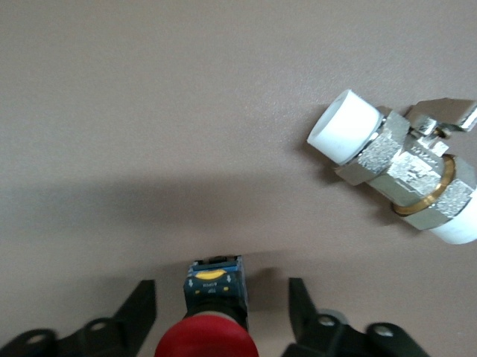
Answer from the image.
Straight-line range from the fingertips to the red button at <205, 339>: 6.5 centimeters.
